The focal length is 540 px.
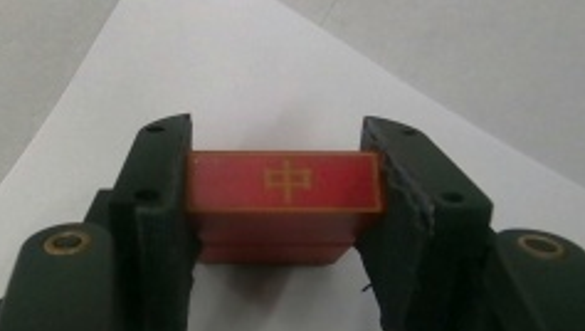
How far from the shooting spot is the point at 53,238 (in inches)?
2.95

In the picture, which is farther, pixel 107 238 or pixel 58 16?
pixel 58 16

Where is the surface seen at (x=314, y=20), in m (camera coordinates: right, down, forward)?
(0.005, -0.038, 0.149)

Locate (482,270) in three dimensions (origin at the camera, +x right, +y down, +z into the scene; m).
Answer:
(0.029, 0.016, 0.084)

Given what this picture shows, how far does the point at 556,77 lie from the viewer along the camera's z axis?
0.151 meters

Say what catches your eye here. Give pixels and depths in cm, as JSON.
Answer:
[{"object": "small red rectangular block", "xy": [285, 208], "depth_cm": 9.6}]

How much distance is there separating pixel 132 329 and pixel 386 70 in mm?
96

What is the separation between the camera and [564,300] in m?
0.070

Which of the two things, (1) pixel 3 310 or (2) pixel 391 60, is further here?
(2) pixel 391 60

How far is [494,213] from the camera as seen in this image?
0.444 ft

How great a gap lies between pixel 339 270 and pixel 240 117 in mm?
45

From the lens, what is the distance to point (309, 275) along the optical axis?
124 millimetres

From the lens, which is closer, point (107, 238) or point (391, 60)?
point (107, 238)

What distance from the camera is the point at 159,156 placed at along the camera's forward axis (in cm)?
9.4

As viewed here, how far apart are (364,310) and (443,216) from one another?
48mm

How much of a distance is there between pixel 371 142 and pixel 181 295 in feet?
0.160

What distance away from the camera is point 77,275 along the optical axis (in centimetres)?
6.8

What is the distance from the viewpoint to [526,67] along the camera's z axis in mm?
151
